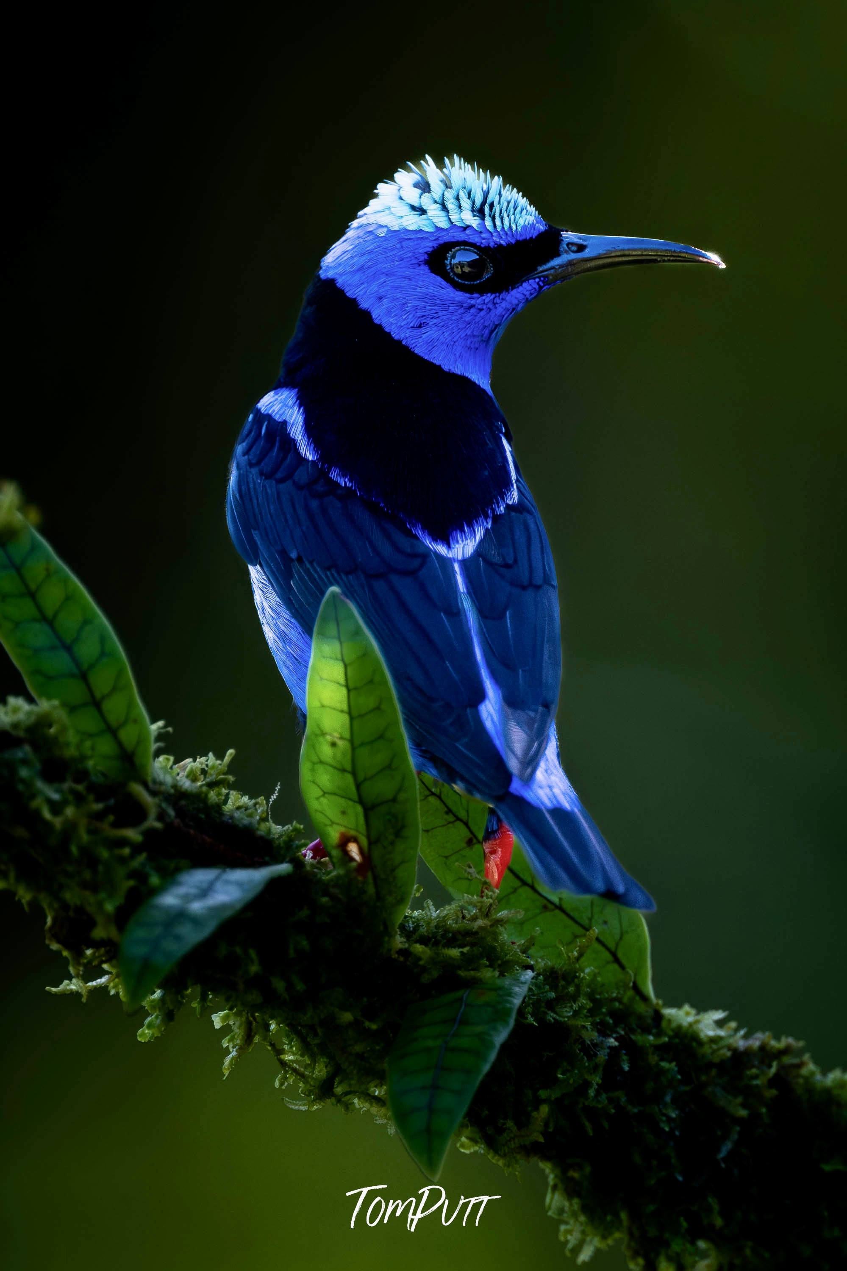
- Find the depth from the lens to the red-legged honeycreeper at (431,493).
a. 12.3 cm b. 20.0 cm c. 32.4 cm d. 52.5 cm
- b. 20.0 cm
